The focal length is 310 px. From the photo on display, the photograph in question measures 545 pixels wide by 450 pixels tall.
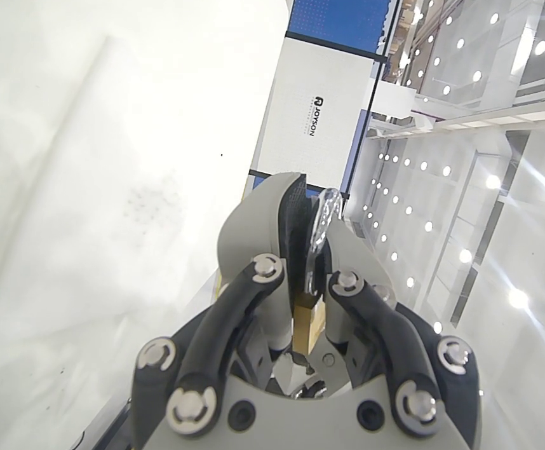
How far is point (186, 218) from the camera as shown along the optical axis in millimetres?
428

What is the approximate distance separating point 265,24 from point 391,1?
9.399ft

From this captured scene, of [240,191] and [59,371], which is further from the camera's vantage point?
[240,191]

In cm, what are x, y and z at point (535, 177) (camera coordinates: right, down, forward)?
(640.5, -113.0, 646.7)

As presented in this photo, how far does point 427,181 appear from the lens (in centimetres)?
898.5

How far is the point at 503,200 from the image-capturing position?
7179 mm

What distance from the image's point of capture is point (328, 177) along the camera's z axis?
10.268 ft

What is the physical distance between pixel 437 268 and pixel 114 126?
10004 millimetres

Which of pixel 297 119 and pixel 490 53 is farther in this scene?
pixel 490 53

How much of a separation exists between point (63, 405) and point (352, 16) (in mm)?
3255

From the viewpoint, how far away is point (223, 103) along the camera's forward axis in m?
0.429

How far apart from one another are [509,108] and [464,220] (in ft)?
10.220

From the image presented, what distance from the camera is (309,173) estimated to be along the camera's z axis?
3.146m

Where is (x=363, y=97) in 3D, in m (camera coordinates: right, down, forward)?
(0.878, -1.248, 2.819)

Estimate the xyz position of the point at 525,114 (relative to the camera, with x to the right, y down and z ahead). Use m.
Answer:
(5.549, -2.428, 5.749)

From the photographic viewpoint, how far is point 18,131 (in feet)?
0.552

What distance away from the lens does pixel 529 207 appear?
6622 mm

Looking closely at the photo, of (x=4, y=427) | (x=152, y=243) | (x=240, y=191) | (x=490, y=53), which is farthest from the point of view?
(x=490, y=53)

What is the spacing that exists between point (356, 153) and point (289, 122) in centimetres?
75.0

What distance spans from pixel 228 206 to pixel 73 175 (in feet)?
1.355

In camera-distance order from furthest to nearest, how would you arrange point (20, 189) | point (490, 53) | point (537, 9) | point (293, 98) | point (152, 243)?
point (490, 53) → point (537, 9) → point (293, 98) → point (152, 243) → point (20, 189)

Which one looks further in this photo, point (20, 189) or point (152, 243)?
point (152, 243)

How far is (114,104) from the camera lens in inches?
9.03
